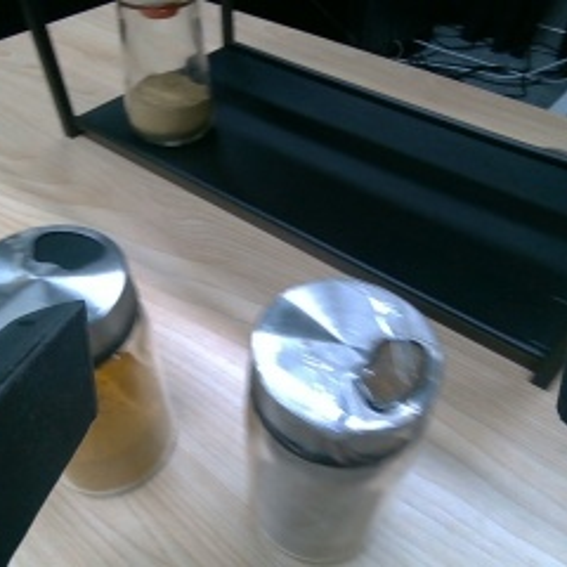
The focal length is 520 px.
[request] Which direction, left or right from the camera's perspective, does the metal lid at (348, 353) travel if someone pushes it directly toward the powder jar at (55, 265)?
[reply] left
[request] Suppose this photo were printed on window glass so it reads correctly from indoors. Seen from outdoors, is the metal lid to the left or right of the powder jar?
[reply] left
